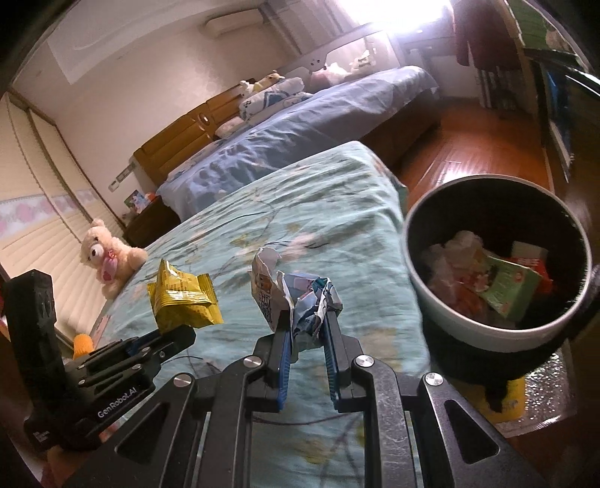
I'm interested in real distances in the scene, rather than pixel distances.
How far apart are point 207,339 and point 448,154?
1.454 m

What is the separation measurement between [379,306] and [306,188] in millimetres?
223

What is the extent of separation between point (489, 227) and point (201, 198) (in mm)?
658

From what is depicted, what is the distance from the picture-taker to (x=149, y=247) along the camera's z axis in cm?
61.8

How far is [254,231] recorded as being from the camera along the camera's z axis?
0.313 m

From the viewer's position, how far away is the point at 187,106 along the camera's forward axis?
2032 mm

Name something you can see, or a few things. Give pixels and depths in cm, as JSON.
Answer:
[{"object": "round trash bin", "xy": [450, 312], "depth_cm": 13.0}, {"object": "wooden floor", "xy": [469, 143], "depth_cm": 105.3}, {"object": "teddy bear", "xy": [109, 255], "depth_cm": 45.6}]

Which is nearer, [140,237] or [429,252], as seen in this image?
[429,252]

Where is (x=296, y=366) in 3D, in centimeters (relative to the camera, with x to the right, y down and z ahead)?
(-0.6, 7.3, 14.3)

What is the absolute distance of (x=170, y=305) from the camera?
0.483ft

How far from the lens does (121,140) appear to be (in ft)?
5.571

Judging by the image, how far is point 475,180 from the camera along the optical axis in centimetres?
20.6

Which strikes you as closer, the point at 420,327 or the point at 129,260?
the point at 420,327

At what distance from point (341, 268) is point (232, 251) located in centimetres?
17.2

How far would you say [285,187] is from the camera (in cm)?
37.0

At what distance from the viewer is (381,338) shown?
0.131 metres

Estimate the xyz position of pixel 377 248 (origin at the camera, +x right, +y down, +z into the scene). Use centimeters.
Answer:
(5.9, -0.7, 18.3)
